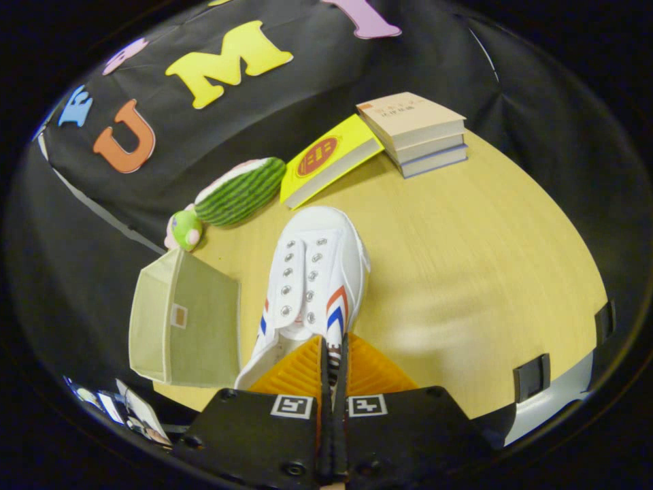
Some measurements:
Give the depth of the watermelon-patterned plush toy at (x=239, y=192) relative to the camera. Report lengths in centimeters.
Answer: 50.5
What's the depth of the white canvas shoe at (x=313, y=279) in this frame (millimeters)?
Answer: 164
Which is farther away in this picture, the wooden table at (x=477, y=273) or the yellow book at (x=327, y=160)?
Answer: yellow book
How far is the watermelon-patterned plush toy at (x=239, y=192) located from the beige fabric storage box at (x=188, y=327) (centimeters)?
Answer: 37.8
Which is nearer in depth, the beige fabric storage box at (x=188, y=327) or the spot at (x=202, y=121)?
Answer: beige fabric storage box at (x=188, y=327)
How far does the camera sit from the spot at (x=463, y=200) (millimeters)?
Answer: 356
